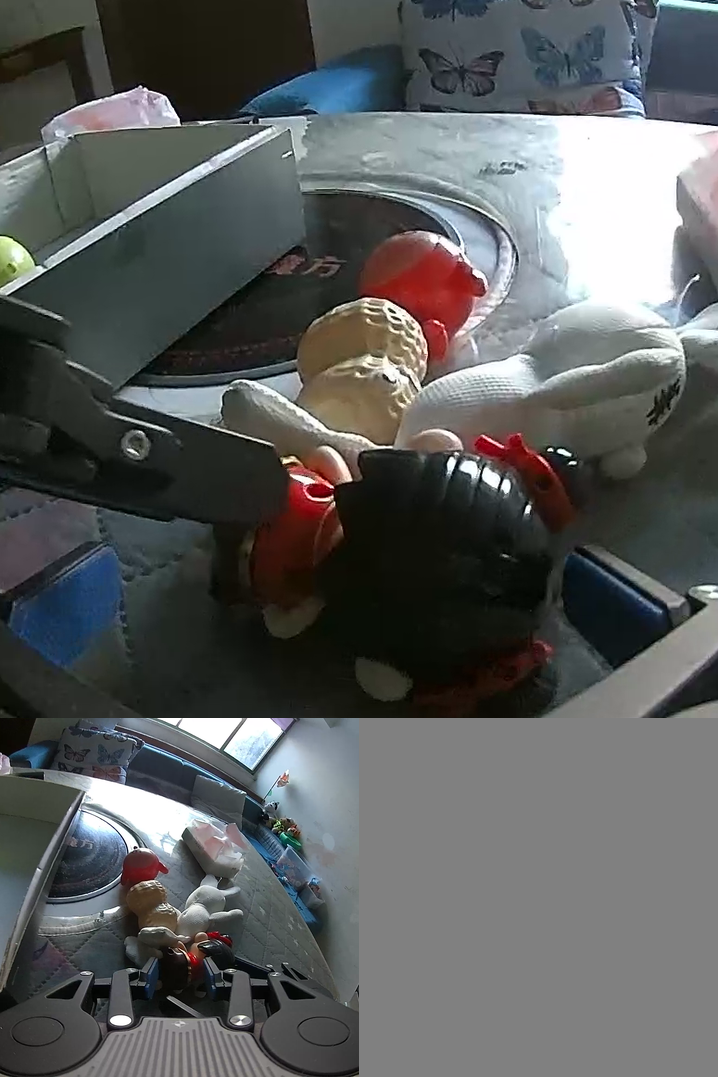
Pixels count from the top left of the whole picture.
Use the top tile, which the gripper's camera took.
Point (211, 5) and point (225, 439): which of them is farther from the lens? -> point (211, 5)
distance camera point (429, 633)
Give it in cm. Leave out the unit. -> 13.4
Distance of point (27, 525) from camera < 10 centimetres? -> No.
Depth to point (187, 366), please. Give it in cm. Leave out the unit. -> 30.2
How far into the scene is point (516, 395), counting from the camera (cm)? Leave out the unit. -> 18.4
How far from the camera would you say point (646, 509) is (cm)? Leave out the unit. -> 19.6
